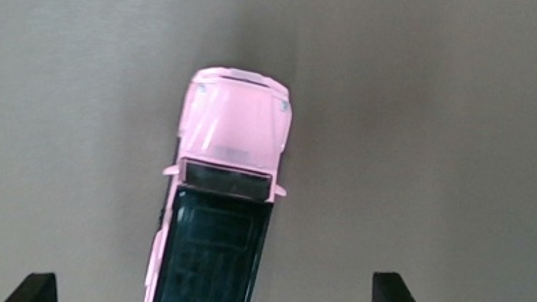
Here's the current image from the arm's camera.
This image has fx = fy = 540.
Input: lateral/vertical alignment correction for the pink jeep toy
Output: 0.000 m right, then 0.012 m up.
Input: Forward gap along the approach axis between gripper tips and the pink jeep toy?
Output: 0.062 m.
